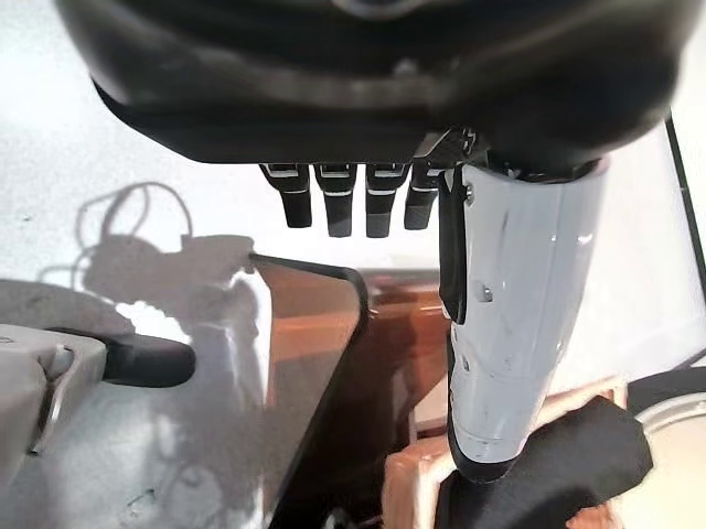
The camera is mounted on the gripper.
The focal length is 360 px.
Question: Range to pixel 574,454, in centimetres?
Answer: 24.8 cm.

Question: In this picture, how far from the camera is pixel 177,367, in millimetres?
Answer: 486 mm.

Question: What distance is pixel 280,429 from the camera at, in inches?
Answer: 22.6 in.

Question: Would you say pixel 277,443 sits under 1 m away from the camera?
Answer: Yes.

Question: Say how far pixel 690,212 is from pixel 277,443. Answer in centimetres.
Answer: 168.0 cm.

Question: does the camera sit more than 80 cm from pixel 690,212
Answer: Yes.

